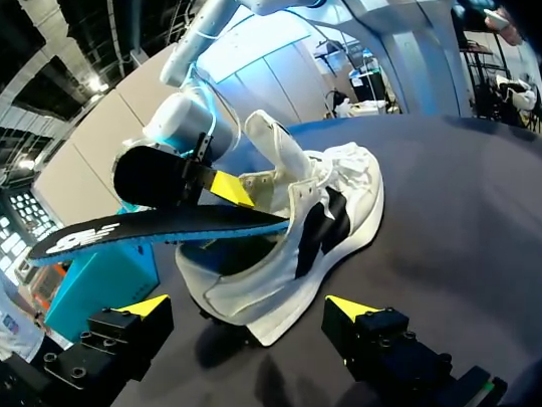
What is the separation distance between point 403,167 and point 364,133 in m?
0.178

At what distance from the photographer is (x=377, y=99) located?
217.1cm

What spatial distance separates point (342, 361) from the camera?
136 millimetres

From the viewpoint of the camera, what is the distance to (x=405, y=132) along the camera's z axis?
1.155 ft

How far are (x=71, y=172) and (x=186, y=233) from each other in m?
2.699

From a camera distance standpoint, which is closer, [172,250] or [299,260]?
[299,260]

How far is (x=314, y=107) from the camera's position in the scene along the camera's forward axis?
2690mm

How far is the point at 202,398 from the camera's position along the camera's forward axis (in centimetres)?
14.6

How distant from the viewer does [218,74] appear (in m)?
1.754

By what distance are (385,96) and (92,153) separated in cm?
355.3

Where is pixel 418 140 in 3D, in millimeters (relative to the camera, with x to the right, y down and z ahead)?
(276, -122, 314)

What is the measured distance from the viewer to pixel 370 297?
0.172 meters

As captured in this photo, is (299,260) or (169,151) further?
(169,151)

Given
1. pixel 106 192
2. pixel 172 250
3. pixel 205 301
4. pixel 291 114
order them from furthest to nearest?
pixel 291 114 > pixel 106 192 > pixel 172 250 > pixel 205 301

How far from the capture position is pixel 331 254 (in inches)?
8.16

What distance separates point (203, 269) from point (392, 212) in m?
0.226

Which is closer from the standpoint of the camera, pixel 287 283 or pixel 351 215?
pixel 287 283

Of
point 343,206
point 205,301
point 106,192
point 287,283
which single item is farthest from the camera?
point 106,192

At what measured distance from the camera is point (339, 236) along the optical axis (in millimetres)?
205

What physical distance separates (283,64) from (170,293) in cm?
279.6

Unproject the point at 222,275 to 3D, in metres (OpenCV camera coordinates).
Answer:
(-0.037, 0.056, 0.155)

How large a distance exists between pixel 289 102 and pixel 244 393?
277.8 centimetres

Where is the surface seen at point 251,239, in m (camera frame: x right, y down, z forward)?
(-0.018, 0.033, 0.189)
